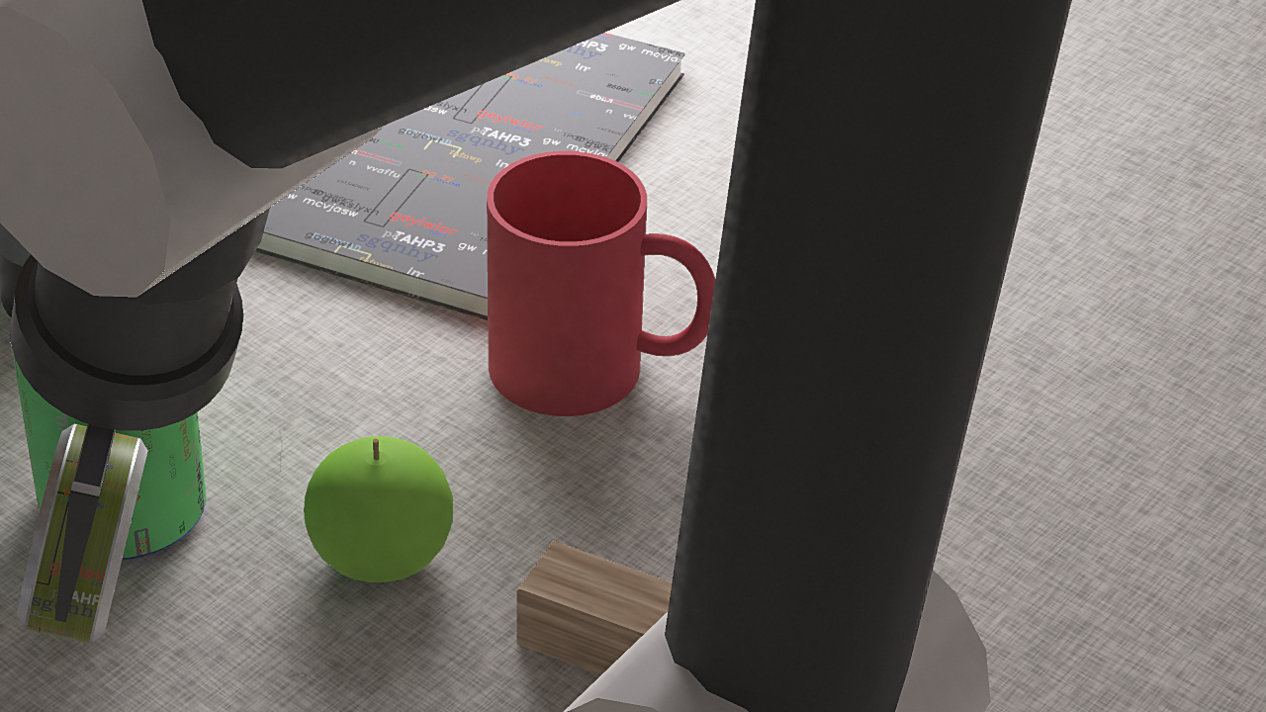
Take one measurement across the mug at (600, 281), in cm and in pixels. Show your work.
Actual span ≈ 12.0 cm
Edges: (599, 155), (602, 409)
Span in the image = sqrt((602 - 599)^2 + (409 - 155)^2) = 254 px
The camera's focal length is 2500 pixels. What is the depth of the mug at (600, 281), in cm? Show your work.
Depth = focal length * actual span / span in the image = 2500 * 12.0 / 254 = 118.1 cm
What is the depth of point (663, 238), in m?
1.148
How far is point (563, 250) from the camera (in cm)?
112.3
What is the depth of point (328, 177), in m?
1.303
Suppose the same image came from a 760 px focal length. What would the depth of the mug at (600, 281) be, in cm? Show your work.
Depth = focal length * actual span / span in the image = 760 * 12.0 / 254 = 35.9 cm
